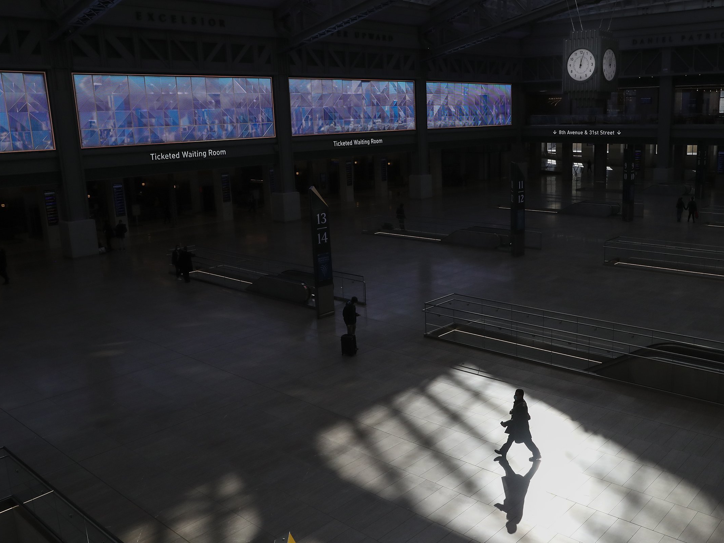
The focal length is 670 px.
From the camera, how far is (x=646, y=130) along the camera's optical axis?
47.3m

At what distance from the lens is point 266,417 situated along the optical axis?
1290 cm

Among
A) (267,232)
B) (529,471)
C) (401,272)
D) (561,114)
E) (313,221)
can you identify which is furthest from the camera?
(561,114)

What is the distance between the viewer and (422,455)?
36.5 feet

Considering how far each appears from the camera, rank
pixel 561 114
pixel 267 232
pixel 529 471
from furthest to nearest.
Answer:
pixel 561 114, pixel 267 232, pixel 529 471

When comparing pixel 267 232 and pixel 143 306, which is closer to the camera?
pixel 143 306

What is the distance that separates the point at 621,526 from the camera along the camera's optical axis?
8.84 metres

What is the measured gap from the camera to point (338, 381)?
14484 millimetres

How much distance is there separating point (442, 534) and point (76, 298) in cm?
1726

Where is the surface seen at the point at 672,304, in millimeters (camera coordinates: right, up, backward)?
(8959, -946, -19130)

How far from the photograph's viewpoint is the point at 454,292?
2114cm

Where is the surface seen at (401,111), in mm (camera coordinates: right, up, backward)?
(2583, 10454, -43765)

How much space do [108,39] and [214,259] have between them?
11731 millimetres

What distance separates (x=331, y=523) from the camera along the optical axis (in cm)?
932

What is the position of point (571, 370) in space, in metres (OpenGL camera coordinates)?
(4.53, -2.14, -14.41)

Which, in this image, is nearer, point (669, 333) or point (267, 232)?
point (669, 333)

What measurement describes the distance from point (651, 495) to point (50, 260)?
2667cm

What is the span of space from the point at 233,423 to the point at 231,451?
1.17 meters

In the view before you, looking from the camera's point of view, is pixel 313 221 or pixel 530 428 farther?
pixel 313 221

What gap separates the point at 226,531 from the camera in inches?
365

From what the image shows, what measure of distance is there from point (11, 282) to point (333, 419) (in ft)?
58.2

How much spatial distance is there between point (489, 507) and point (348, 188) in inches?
1443

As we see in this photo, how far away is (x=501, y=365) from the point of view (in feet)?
49.4
